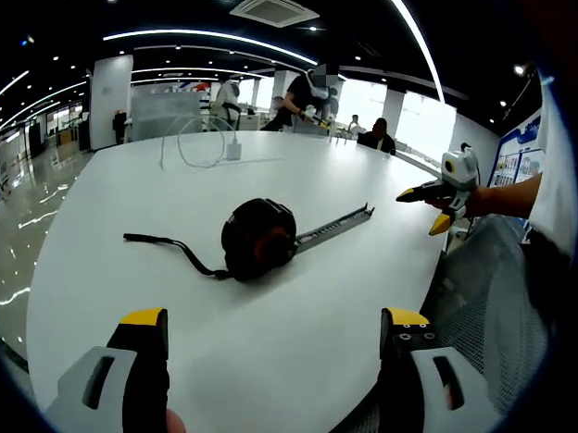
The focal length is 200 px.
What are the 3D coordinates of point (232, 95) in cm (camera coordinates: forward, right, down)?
(219.6, -73.4, -163.3)

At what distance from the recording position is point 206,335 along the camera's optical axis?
149mm

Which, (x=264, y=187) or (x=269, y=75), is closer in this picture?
(x=264, y=187)

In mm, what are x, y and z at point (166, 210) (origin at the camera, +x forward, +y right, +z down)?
(313, -227, -13)

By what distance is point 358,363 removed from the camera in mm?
150

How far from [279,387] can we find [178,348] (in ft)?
0.32

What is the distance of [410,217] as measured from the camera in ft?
1.59

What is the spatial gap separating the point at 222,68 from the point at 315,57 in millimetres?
3000

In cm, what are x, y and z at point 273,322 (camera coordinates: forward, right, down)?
(18.1, -1.5, 10.9)

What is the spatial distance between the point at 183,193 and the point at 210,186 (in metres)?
0.07

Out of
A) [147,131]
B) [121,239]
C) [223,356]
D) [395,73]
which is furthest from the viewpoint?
[395,73]

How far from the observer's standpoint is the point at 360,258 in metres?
0.30

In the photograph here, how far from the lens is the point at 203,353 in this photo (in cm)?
13.2

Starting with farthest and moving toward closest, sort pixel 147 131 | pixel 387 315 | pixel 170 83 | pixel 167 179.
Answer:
1. pixel 170 83
2. pixel 147 131
3. pixel 167 179
4. pixel 387 315

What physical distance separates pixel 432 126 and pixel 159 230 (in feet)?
18.81

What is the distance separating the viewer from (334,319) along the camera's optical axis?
0.652ft

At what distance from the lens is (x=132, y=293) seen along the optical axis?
0.16 m

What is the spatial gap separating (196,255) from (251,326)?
12.3cm

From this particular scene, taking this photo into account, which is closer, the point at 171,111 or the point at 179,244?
the point at 179,244

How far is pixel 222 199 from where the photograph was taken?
1.254ft

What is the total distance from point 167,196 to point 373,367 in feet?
1.48

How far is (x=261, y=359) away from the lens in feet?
0.47

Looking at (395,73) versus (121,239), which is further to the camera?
(395,73)
